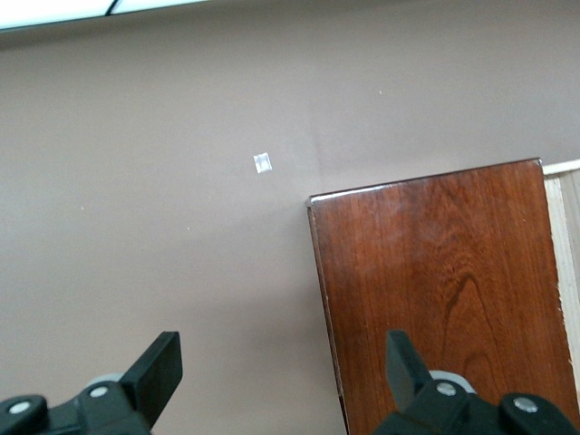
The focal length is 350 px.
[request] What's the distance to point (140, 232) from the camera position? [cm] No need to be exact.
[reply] Around 59 cm.
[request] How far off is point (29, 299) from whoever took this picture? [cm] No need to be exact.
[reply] It's 59 cm away.
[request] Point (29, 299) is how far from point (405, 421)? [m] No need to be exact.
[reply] Just about 0.70 m.
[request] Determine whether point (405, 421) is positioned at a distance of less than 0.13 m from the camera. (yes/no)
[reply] yes
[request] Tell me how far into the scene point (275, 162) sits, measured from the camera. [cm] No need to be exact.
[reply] Point (275, 162) sits about 59 cm away.
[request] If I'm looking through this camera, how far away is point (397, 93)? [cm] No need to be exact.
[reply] Looks like 58 cm.
